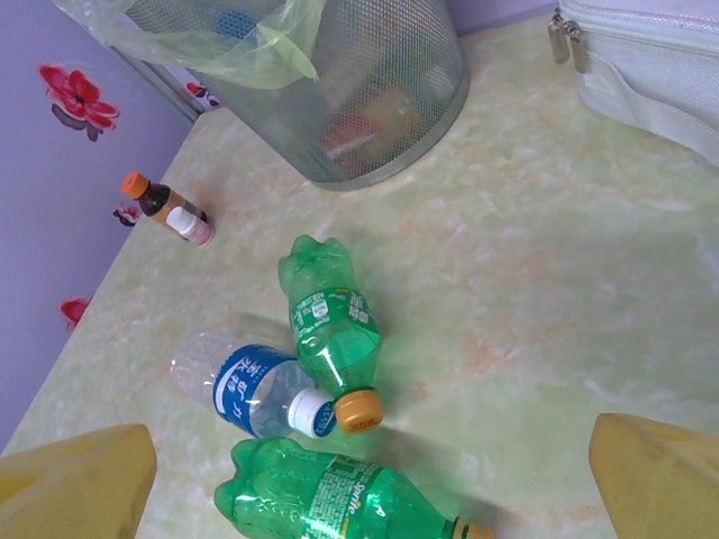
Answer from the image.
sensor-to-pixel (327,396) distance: 29.7 centimetres
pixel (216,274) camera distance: 49.8 centimetres
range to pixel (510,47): 43.2 centimetres
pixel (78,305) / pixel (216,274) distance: 33.8 centimetres
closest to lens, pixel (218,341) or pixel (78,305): pixel (218,341)
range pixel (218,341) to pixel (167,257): 27.0 centimetres
